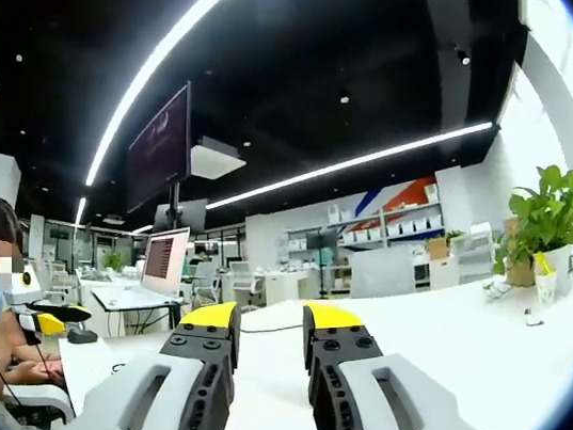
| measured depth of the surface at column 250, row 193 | 187 in |
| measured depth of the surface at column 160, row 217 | 76 in |
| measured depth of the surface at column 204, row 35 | 61 in |
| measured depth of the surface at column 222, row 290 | 159 in |
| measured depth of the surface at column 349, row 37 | 66 in |
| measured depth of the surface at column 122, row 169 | 140 in |
